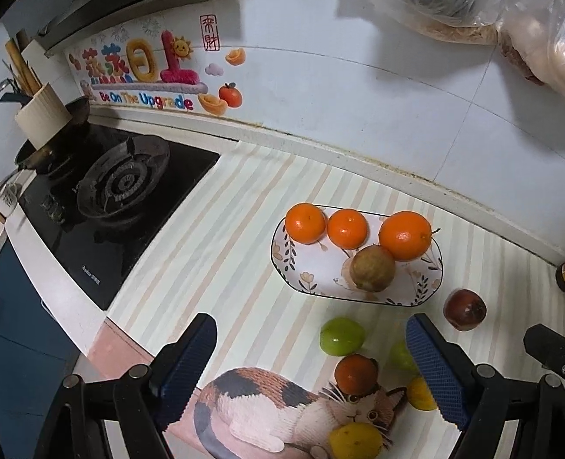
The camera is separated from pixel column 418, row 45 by 0.27 meters.
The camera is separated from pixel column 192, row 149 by 0.59 meters.
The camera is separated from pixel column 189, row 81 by 0.52 meters.
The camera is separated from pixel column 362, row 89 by 0.38 meters.
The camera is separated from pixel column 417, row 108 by 0.35 meters.
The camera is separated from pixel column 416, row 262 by 0.40 meters.
